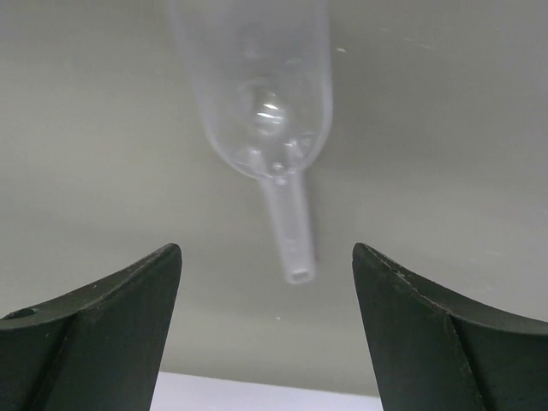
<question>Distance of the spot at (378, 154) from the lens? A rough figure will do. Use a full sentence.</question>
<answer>Relative to the camera, the spot at (378, 154) sits at a depth of 22 centimeters.</answer>
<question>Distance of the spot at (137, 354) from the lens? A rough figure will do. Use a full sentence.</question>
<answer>Relative to the camera, the spot at (137, 354) sits at a depth of 10 centimeters.</answer>
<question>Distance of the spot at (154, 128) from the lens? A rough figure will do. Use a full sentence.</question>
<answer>Relative to the camera, the spot at (154, 128) sits at a depth of 20 centimeters.</answer>
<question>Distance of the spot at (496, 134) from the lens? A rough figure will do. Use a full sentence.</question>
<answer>Relative to the camera, the spot at (496, 134) sits at a depth of 21 centimeters.</answer>
